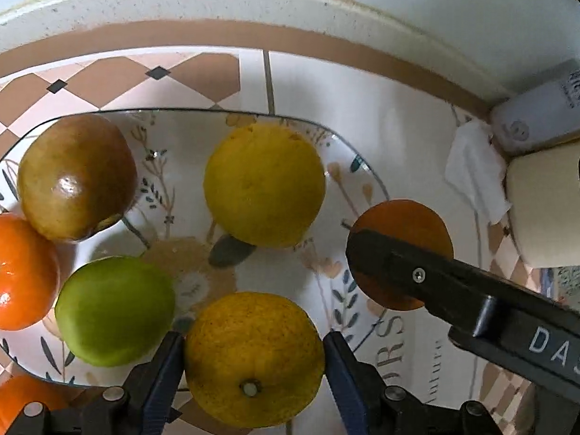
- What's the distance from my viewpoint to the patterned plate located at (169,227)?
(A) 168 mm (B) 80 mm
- A
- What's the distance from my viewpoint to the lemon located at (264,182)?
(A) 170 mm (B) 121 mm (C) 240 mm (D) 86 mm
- B
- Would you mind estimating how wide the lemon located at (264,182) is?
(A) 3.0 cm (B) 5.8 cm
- B
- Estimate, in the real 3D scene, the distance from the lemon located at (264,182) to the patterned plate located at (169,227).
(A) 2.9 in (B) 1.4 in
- A
